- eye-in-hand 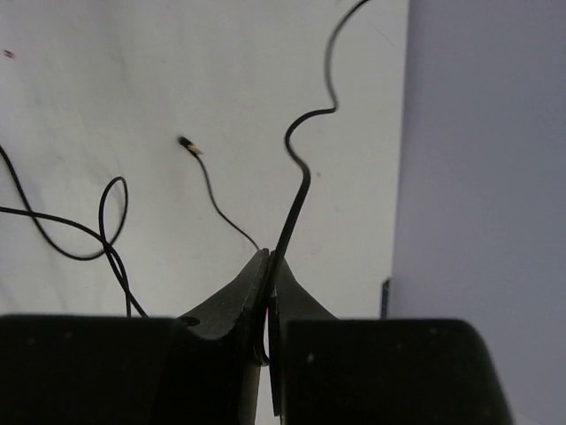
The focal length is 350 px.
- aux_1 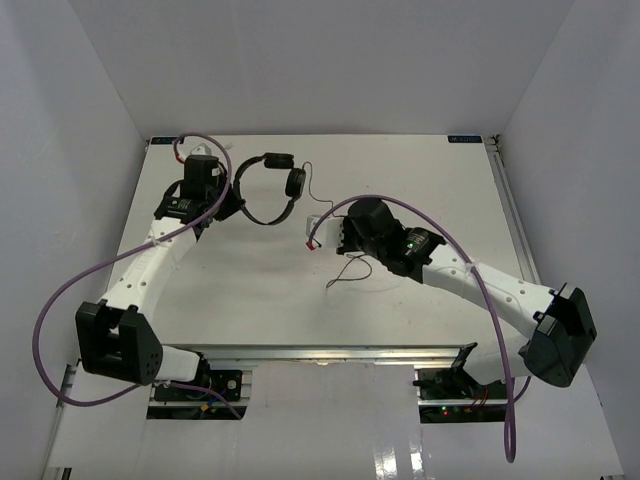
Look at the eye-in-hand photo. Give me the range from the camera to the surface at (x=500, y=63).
approximately 466 mm
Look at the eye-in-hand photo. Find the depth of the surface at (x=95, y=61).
approximately 245 mm
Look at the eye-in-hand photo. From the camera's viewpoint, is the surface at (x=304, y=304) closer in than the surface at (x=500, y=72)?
yes
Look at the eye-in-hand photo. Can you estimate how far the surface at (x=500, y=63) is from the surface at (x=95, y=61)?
approximately 493 mm
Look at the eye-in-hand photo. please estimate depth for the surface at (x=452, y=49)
approximately 501 mm
